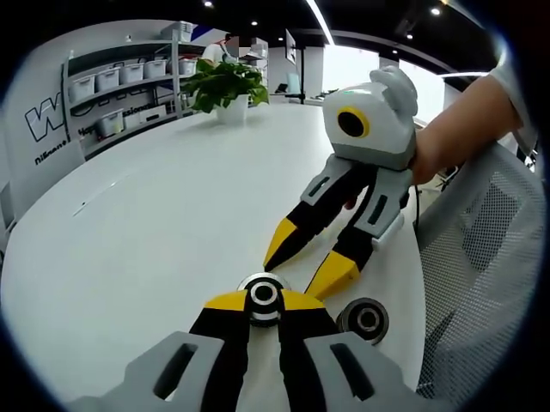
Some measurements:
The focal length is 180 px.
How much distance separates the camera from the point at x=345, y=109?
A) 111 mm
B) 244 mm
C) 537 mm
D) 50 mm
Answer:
A
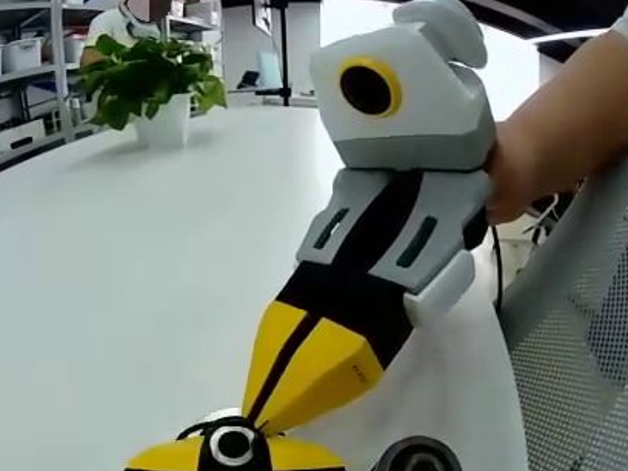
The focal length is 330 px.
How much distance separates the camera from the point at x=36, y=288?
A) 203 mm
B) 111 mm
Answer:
A
